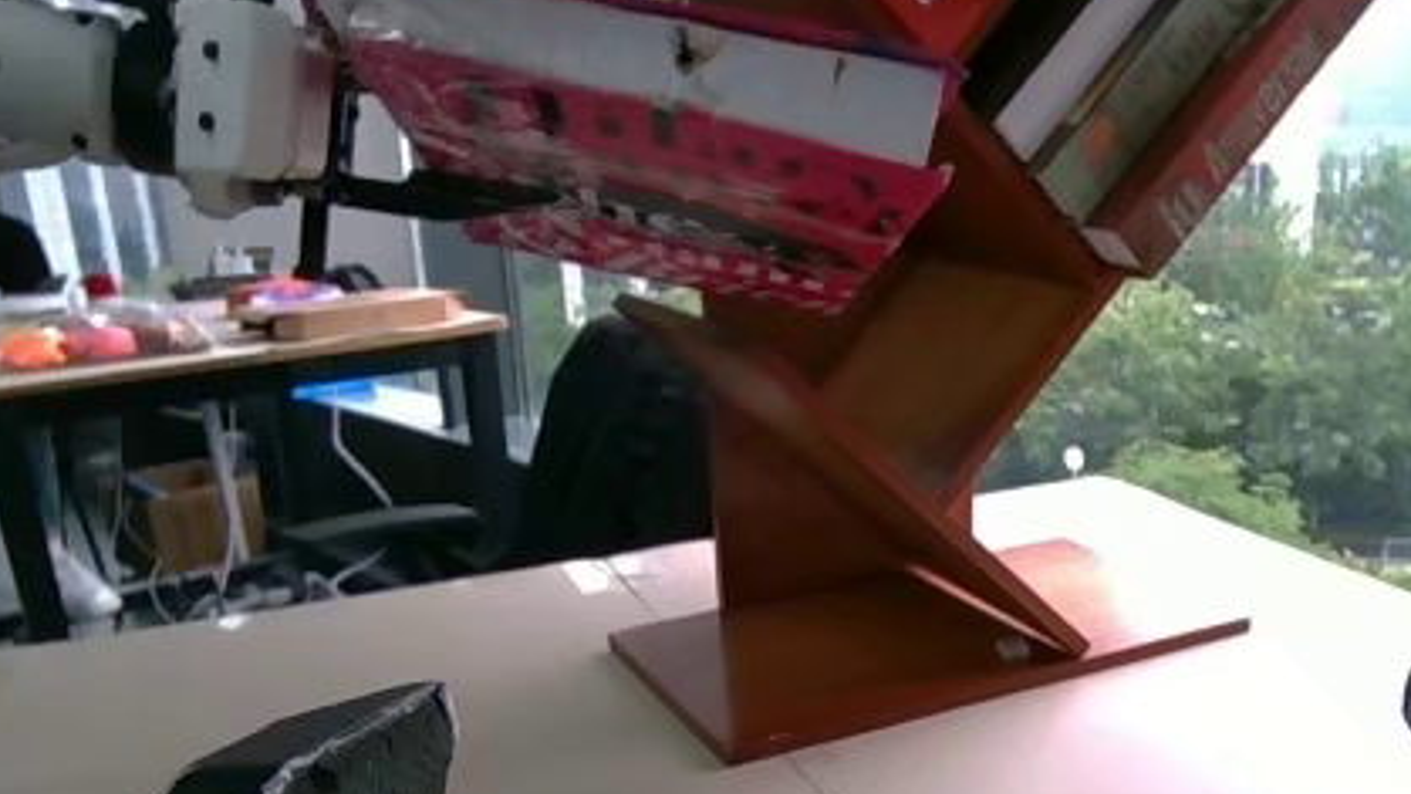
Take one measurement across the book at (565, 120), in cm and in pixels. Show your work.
True size ≈ 16.8 cm
Edges: (357, 79), (940, 194)
Apparent size = √((940 − 357)² + (194 − 79)²) = 594 px
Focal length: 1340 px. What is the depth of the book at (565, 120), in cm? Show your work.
Distance from the camera = focal length × true size / apparent size = 1340 × 16.8 / 594 = 37.9 cm
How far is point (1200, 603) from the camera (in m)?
0.720
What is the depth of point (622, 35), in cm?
32.8
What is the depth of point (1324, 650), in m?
0.668
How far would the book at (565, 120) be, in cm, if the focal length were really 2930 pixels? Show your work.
Distance from the camera = focal length × true size / apparent size = 2930 × 16.8 / 594 = 82.9 cm
